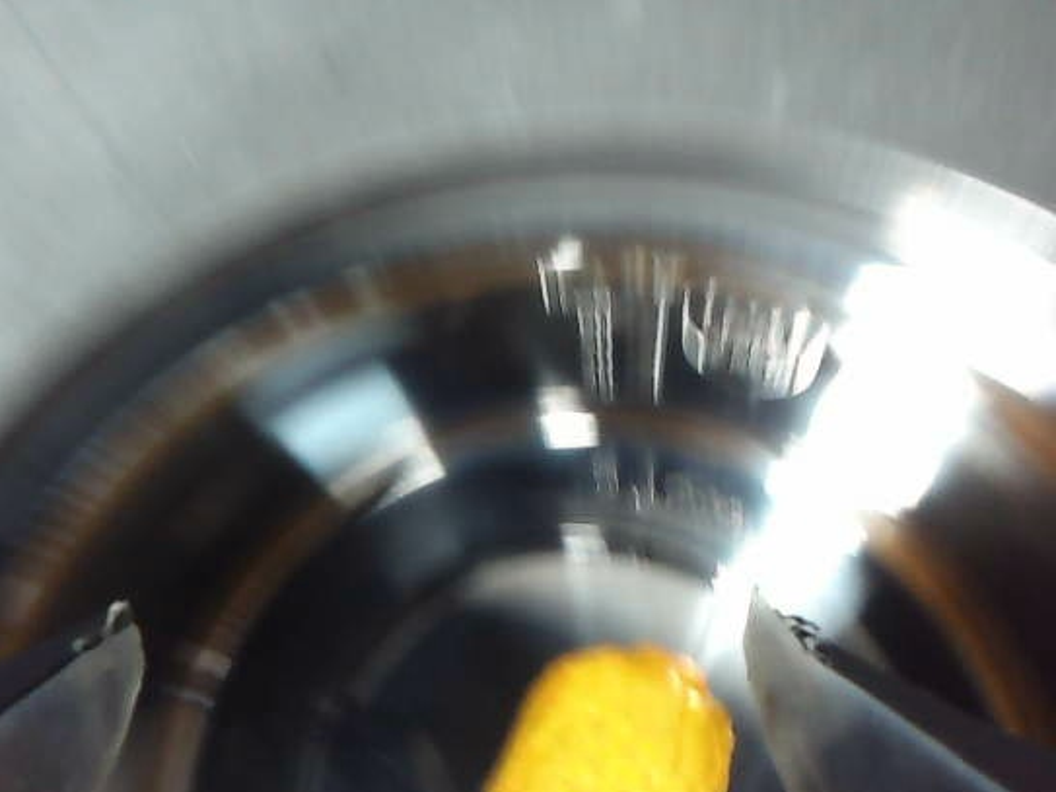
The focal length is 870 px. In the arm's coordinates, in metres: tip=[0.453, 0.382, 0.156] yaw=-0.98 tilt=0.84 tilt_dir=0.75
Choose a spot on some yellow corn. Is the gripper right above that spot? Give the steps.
Yellow corn: at (611, 785)
Spot straight below the gripper: (522, 753)
Gap right in the picture ≈ 0.023 m
Gap up in the picture ≈ -0.018 m
Picture right, in the arm's axes = (cos(yaw), sin(yaw)) = (cos(-0.98), sin(-0.98)) = (0.557, -0.830)
Picture up, in the arm's axes = (-sin(yaw), cos(yaw)) = (0.830, 0.557)
Move = gap right · picture right + gap up · picture up = 0.023 · (0.557, -0.830) + (-0.018) · (0.830, 0.557) = (-0.002, -0.029) m
Target = tip + move = (0.453, 0.382) + (-0.002, -0.029) = (0.451, 0.353) m
Distance to move = √((-0.002)² + (-0.029)²) = 0.029 m
Lined up (within 0.02 m)? 0.029 ≥ 0.02, so no
